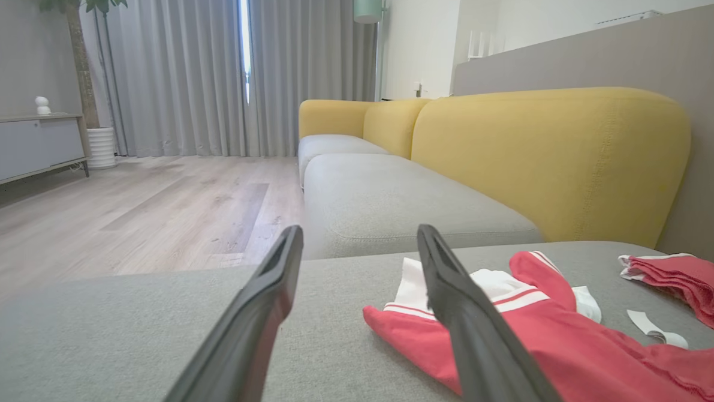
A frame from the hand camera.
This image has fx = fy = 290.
(1) What depth does the camera see the spot at pixel (103, 3) at in metres? Format: JSON
Solution: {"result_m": 2.26}
(2) Depth reading at the spot at pixel (377, 379) in metres? Format: JSON
Solution: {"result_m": 0.23}
(3) Please determine how far apart the spot at pixel (218, 203) and the spot at pixel (436, 20) are. Measure in metres. Format: JSON
Solution: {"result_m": 1.88}
